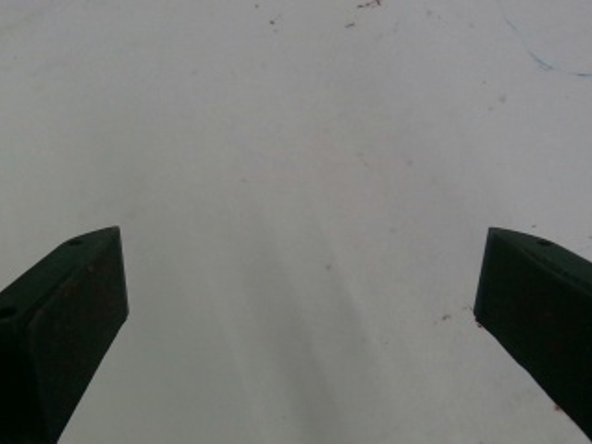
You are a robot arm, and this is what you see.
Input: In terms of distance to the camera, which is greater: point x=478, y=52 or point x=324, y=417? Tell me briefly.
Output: Point x=478, y=52 is the farther one.
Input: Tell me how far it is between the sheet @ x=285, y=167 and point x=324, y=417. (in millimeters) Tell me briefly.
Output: Roughly 117 millimeters in a straight line.
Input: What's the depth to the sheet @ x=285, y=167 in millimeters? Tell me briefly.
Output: Estimated at 200 millimeters.
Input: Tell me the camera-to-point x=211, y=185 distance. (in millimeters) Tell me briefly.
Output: It's roughly 197 millimeters from the lens.
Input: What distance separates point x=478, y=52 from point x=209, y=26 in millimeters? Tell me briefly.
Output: Roughly 140 millimeters.
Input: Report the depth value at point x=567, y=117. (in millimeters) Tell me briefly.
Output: Estimated at 207 millimeters.
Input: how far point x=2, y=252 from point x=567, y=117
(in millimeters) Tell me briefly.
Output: The distance is about 288 millimeters.
